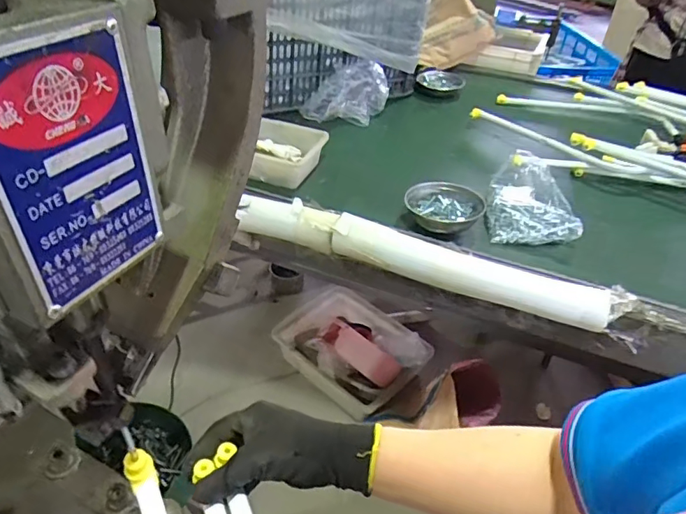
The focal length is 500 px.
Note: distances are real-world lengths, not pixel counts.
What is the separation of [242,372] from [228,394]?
8.6cm

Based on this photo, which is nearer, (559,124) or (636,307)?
(636,307)

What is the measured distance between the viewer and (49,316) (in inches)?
8.60

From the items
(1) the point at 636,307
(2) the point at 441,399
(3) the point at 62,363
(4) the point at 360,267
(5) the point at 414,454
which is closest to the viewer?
(3) the point at 62,363

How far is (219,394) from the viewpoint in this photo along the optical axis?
1.685 m

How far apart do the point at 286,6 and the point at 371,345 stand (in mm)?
1025

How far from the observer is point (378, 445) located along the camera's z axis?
0.407 m

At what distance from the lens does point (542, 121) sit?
1.605 metres

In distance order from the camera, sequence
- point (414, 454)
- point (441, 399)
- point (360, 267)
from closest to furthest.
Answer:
point (414, 454) < point (360, 267) < point (441, 399)

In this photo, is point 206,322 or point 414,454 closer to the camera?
point 414,454

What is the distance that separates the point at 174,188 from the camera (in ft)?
0.998

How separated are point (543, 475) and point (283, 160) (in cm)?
81.3

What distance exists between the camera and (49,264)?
210 millimetres

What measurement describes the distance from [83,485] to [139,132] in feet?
1.391

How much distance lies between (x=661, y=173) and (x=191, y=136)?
1238 millimetres

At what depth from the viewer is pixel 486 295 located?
89.3 centimetres

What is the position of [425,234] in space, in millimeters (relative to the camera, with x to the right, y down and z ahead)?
(162, -44, 982)

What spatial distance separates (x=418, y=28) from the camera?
4.794 feet

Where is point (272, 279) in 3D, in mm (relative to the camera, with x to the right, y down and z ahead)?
(-299, 96, 2121)

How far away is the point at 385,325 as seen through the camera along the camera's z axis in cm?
191.9

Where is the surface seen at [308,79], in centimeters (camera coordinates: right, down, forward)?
(-9.5, -48.5, 137.8)

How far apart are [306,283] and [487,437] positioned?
1744mm
